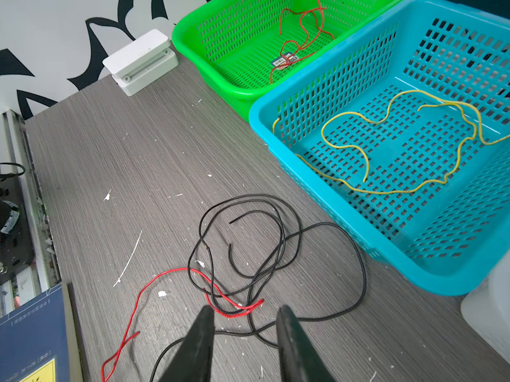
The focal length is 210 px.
Sideways adjustment for the white basket near (x=503, y=307)?
Answer: Probably 17.9 cm to the right.
Sideways adjustment for the blue book near (x=25, y=348)?
Answer: Probably 27.1 cm to the left.
Find the gripper-frame vertical offset from the pointing axis to the blue book near (x=25, y=348).
Answer: 18.4 cm down in the wrist view.
